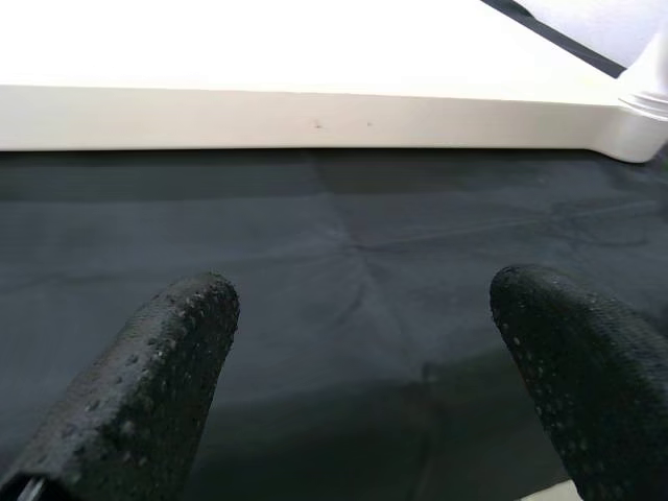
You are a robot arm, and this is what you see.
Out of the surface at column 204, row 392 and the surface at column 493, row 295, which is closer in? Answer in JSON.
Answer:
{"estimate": "surface at column 204, row 392"}
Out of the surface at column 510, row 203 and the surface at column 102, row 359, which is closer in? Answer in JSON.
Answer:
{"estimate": "surface at column 102, row 359"}
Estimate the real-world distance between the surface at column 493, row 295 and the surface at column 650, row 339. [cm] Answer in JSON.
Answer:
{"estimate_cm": 3.8}
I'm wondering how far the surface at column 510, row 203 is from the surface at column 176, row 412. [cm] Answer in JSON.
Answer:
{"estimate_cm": 23.0}
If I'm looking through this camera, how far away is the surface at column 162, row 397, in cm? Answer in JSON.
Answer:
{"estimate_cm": 6.3}
